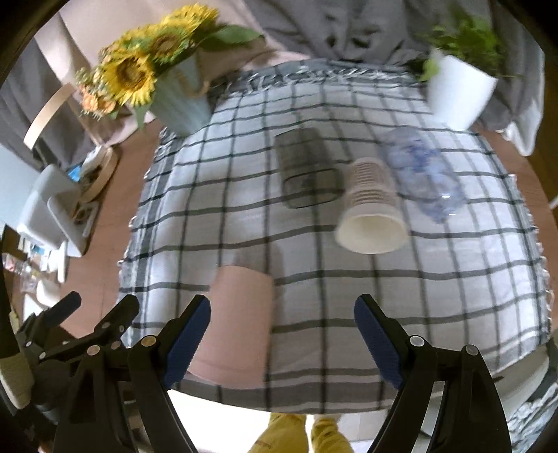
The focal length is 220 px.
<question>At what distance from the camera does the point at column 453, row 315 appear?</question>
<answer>The depth is 17.5 cm.</answer>
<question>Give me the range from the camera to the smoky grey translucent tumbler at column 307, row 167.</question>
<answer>28.6 cm from the camera.</answer>
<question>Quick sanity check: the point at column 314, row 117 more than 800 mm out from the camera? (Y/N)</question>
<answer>N.</answer>
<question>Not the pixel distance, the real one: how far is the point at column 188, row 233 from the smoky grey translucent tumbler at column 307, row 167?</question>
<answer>That's roughly 18.8 cm.</answer>
